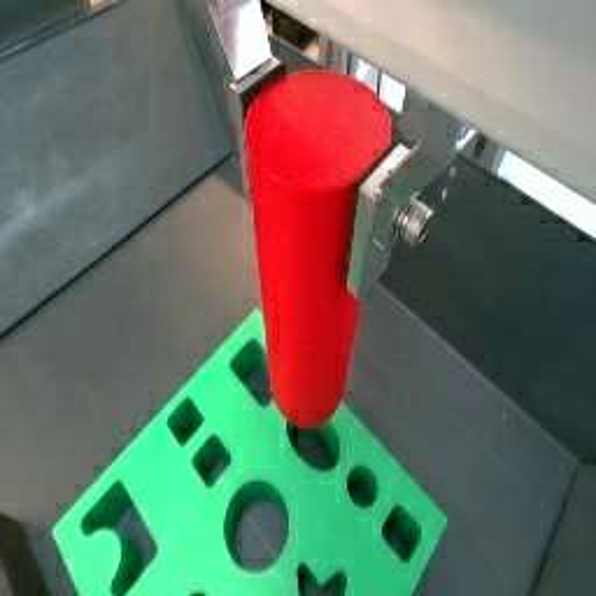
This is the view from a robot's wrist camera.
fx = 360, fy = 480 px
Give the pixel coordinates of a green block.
column 164, row 501
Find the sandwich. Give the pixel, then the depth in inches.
No sandwich in view.
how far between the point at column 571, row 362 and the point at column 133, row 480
15.7 inches.
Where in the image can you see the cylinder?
column 310, row 257
